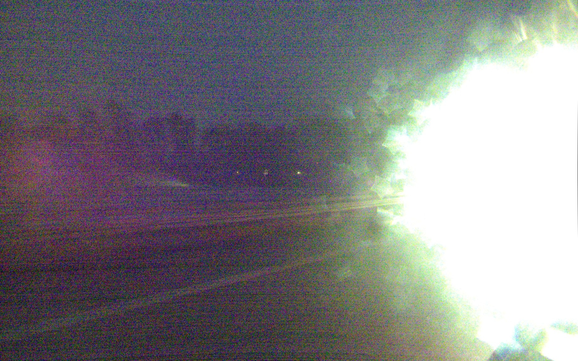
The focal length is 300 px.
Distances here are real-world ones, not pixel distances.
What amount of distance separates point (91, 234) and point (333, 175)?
15.3 m

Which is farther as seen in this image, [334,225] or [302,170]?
[302,170]

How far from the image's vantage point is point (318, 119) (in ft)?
72.3

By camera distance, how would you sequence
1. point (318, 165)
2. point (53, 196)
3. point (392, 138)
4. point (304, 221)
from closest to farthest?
point (304, 221) → point (318, 165) → point (392, 138) → point (53, 196)

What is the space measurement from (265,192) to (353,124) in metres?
51.5

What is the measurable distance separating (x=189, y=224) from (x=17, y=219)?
3.25 meters

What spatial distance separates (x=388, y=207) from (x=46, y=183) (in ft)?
295

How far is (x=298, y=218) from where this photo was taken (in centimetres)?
966

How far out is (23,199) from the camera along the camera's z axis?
135 ft

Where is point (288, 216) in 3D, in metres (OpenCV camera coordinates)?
(0.12, 1.36, 10.70)

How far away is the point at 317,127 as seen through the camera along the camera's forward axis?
21.2m

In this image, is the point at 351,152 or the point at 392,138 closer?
the point at 351,152

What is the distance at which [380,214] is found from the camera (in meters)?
12.6

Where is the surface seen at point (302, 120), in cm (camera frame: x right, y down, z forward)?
(13, -42, 232)

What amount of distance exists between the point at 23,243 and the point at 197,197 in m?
46.3

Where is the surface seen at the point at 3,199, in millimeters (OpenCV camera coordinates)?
(-37084, 2911, 39363)

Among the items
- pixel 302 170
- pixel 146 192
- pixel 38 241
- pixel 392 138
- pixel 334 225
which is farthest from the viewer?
pixel 146 192

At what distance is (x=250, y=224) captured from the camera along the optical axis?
8.40 m

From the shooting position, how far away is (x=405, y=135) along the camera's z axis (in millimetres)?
25801

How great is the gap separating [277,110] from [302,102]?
14.5 inches

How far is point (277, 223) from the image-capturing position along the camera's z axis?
9.02 metres

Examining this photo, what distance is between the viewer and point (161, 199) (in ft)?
148

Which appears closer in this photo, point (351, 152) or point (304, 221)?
point (304, 221)
